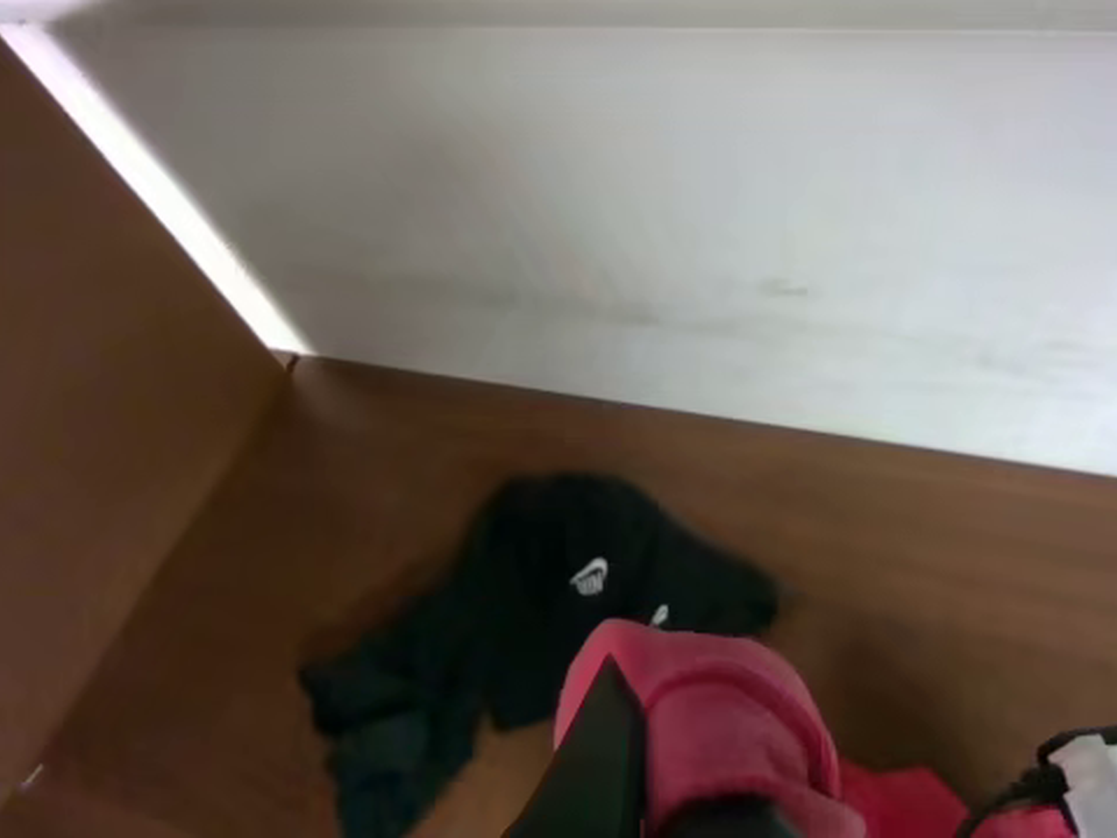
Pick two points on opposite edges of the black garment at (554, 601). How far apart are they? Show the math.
True size ≈ 29.7 cm
Edge pixels: (325, 733), (682, 528)
Size in the image = √((682 - 325)² + (733 - 528)²) = 412 px
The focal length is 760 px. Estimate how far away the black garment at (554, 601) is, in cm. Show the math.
Depth = focal length · true size / size in the image = 760 · 29.7 / 412 = 54.8 cm
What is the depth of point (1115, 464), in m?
0.58
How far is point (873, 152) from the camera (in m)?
0.42
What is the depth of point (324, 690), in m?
0.55
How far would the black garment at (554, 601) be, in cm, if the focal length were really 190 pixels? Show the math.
Depth = focal length · true size / size in the image = 190 · 29.7 / 412 = 13.7 cm
